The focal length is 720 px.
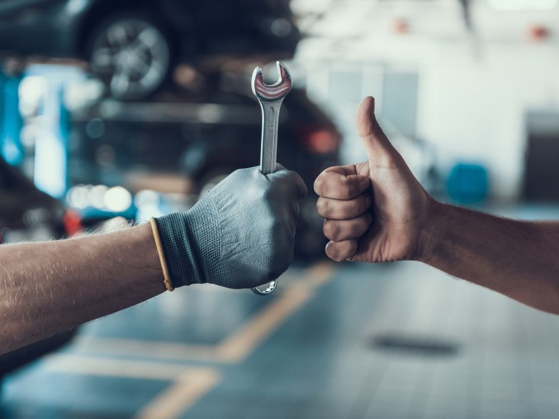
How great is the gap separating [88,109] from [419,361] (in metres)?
4.91

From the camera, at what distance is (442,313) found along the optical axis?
5459mm

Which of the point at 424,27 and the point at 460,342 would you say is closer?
the point at 460,342

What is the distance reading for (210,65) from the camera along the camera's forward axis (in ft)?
22.0

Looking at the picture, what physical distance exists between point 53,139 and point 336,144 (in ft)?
8.94

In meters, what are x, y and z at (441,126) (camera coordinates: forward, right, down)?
(16.19, 3.63, -1.87)

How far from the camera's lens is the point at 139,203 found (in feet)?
23.7

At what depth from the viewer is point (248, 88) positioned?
725 centimetres

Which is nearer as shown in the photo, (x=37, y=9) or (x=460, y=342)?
(x=460, y=342)

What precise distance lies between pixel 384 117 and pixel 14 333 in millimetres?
16004

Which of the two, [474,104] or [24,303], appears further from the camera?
[474,104]

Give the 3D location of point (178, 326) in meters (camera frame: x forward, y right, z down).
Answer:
(4.88, -0.68, 0.79)

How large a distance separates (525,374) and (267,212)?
315 cm

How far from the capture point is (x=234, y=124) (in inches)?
279

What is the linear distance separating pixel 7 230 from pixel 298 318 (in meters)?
2.45

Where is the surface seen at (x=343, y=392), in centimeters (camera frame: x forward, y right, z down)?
(365, 32, 93)

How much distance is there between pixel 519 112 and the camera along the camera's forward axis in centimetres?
1570

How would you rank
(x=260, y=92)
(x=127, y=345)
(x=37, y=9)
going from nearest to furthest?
(x=260, y=92)
(x=127, y=345)
(x=37, y=9)

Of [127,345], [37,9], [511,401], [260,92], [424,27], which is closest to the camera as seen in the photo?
[260,92]

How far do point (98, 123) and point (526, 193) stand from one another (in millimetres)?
11386

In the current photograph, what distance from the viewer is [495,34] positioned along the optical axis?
14.9 meters

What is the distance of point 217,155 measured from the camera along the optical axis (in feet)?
23.1

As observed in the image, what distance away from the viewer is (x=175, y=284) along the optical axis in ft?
4.51
